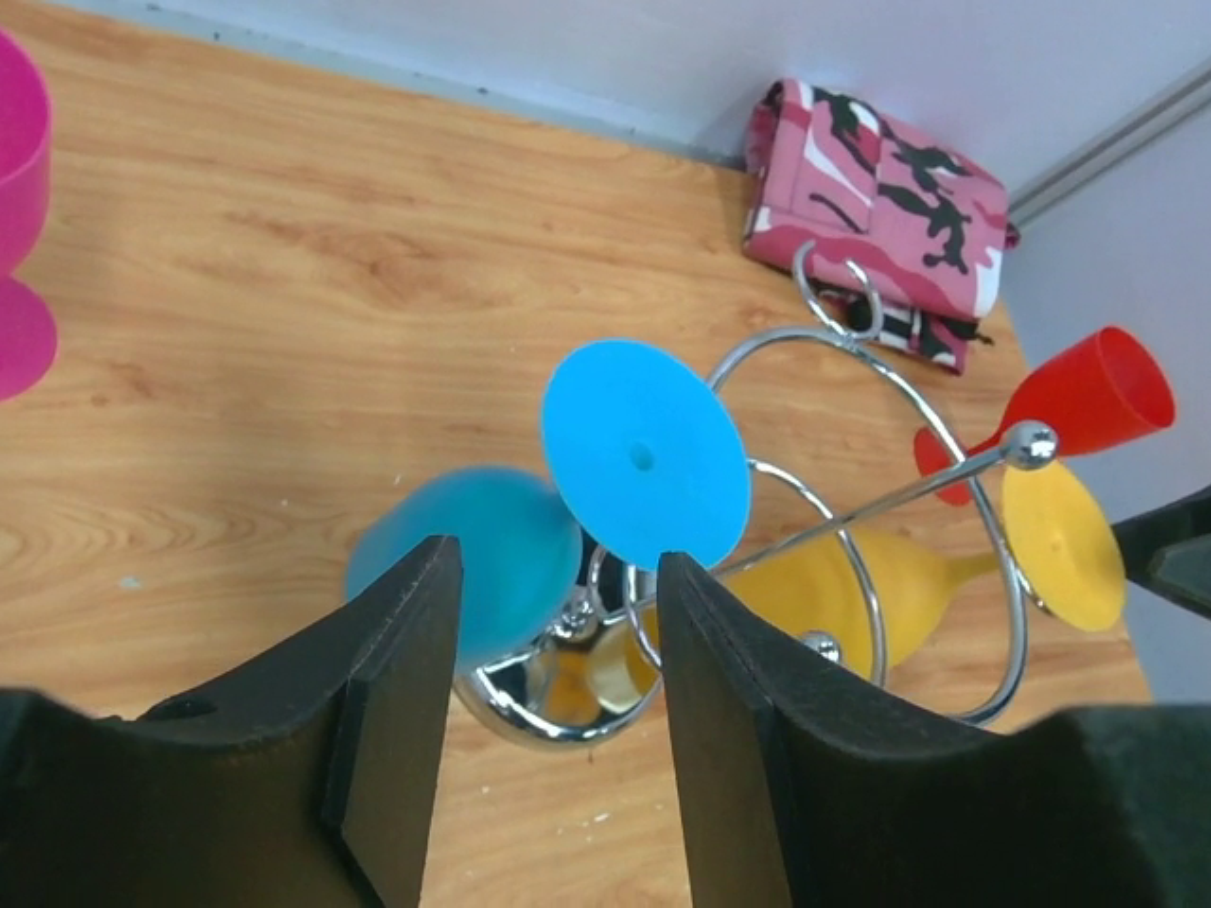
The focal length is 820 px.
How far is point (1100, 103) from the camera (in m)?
0.770
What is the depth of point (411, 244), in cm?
52.8
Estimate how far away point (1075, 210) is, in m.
0.855
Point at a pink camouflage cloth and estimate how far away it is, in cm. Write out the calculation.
Pixel: (871, 190)
Opposite edges: (748, 146), (996, 293)
Size in the image = √((996 - 748)² + (293 - 146)²) = 288 px
Actual size ≈ 24.8 cm
Depth = focal length · actual size / size in the image = 820 · 24.8 / 288 = 70.6 cm
